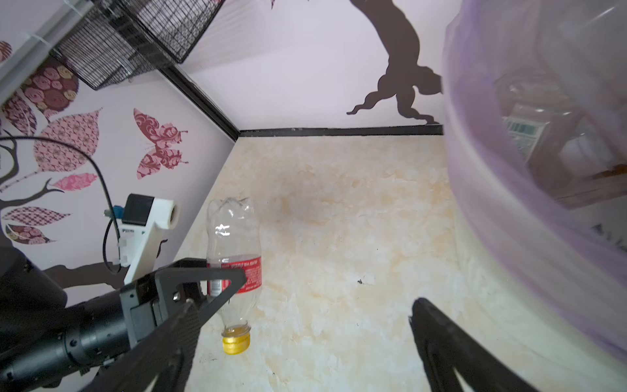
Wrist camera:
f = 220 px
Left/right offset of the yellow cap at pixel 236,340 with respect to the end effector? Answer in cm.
left 6.5 cm
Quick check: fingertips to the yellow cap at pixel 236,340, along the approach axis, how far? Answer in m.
0.061 m
